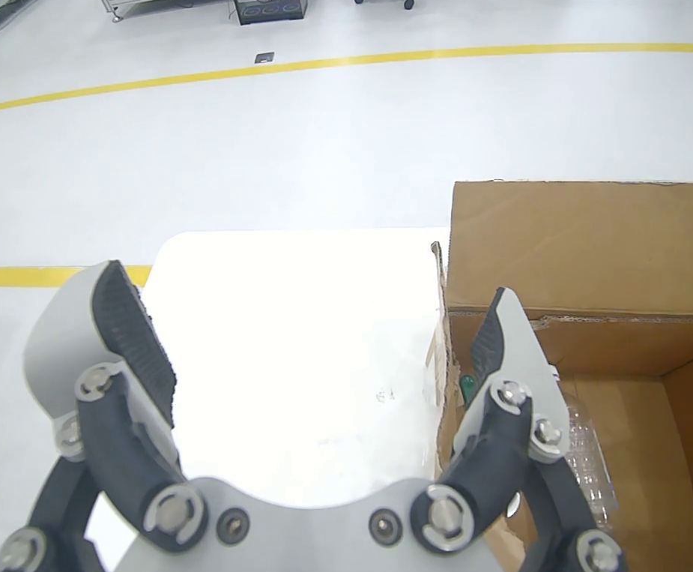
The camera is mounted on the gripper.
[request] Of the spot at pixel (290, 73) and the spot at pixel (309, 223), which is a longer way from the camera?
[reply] the spot at pixel (290, 73)
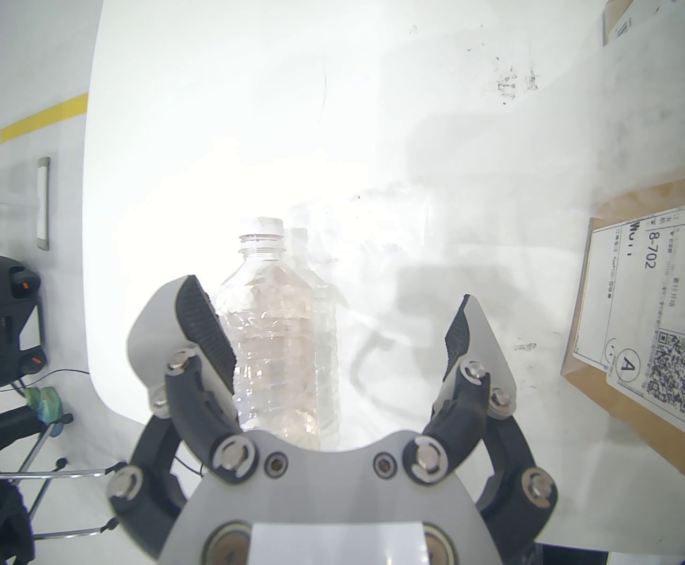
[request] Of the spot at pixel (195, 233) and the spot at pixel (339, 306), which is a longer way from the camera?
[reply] the spot at pixel (195, 233)
